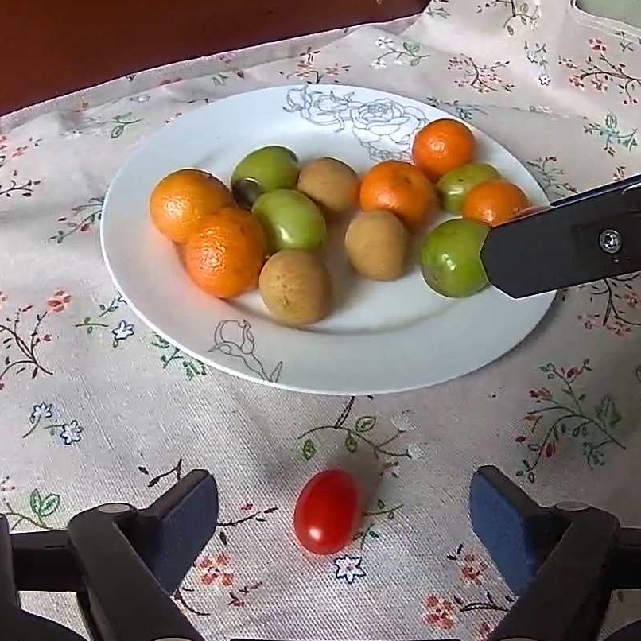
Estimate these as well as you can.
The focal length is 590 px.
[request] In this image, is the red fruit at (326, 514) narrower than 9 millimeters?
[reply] No
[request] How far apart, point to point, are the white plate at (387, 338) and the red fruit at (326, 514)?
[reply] 75 millimeters
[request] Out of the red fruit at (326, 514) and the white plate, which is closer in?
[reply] The red fruit
